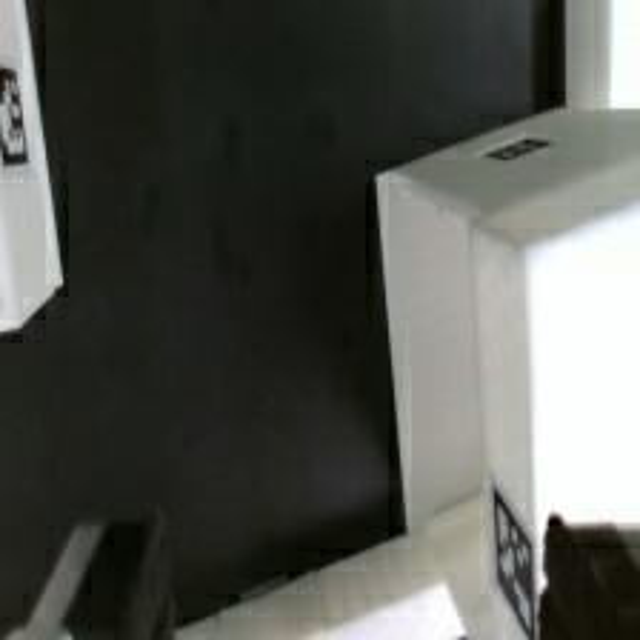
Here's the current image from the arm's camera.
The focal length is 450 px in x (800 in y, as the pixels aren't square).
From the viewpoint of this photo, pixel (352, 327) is 0.229 m away.
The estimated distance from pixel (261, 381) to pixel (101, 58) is 0.107 m.
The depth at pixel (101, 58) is 0.192 m.
